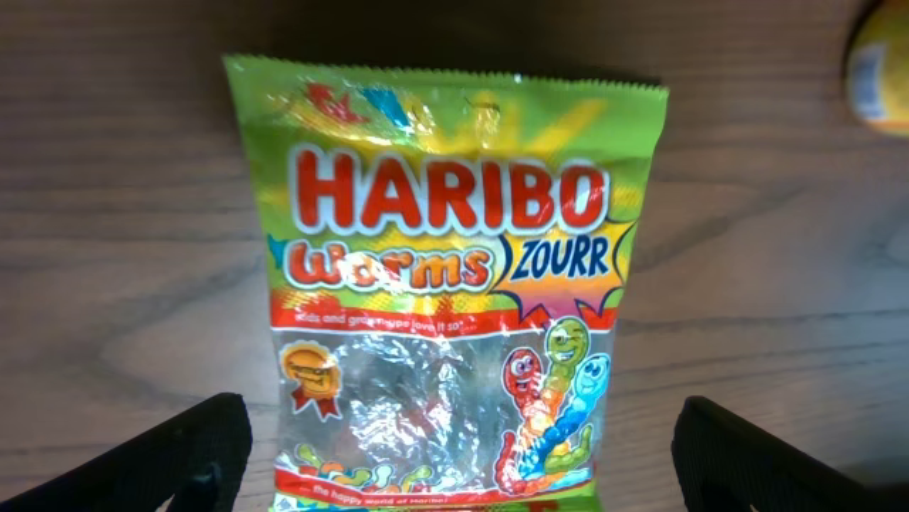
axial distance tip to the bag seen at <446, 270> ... 61 mm
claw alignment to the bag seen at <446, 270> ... left 3 mm / up 3 mm
